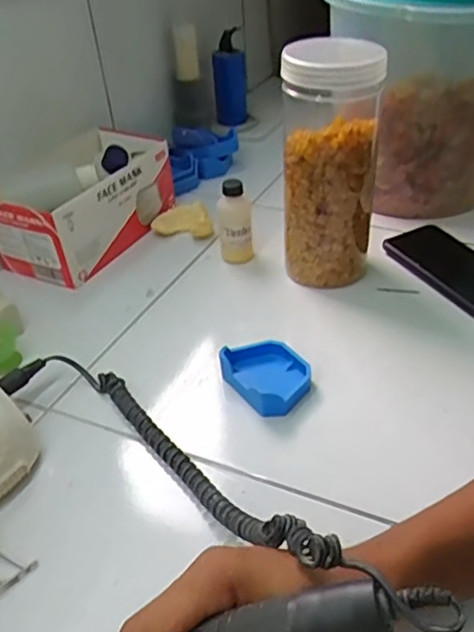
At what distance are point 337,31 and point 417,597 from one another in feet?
2.128

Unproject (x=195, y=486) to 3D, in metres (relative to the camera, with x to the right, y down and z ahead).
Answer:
(-0.030, 0.123, 0.407)

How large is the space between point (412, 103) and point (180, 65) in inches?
14.90

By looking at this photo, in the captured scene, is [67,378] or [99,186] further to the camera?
[99,186]

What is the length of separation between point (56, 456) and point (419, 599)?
319 millimetres

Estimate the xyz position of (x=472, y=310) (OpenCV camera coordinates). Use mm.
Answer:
(232, -4, 557)

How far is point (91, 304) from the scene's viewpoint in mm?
627

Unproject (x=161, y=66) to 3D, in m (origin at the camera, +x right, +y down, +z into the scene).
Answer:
(-0.104, -0.350, 0.894)

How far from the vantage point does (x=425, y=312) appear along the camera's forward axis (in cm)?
57.6

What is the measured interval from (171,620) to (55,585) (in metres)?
0.151

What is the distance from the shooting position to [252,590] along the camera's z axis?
0.257m

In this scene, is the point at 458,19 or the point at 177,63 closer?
the point at 458,19

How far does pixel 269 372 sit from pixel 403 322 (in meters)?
0.161

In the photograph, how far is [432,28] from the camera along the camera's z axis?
59.5 centimetres

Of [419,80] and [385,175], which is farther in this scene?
[385,175]

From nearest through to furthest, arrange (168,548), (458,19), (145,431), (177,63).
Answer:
(168,548) < (145,431) < (458,19) < (177,63)

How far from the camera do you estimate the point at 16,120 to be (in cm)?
78.0

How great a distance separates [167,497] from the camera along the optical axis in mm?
411

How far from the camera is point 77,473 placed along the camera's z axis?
0.441 m

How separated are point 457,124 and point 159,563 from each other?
21.71 inches

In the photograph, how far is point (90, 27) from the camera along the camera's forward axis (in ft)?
2.426

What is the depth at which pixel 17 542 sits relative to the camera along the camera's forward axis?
38.8 centimetres

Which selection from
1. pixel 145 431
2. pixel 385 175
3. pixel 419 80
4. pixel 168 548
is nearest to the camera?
pixel 168 548
